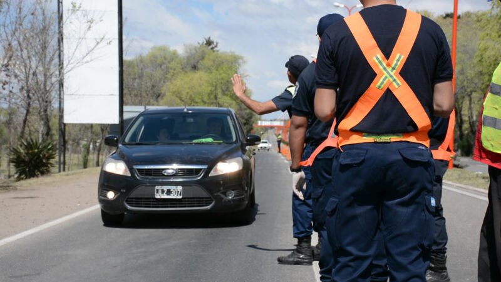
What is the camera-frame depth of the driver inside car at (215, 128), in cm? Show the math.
Edge pixels: (214, 116), (214, 140)
True size across the line of sight ≈ 34.5 cm
Size in the image = 140 - 116 = 24 px
Focal length ≈ 660 px
Distance = focal length × true size / size in the image = 660 × 34.5 / 24 = 948.8 cm
